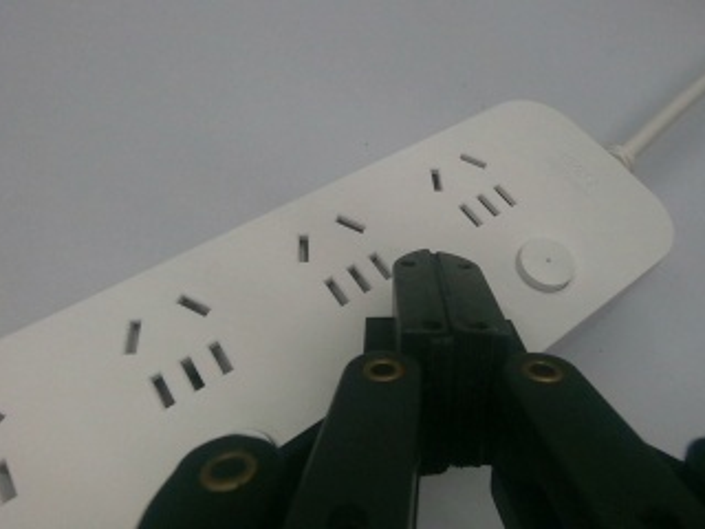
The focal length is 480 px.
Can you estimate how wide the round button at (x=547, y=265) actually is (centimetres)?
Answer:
The round button at (x=547, y=265): about 1.5 cm.
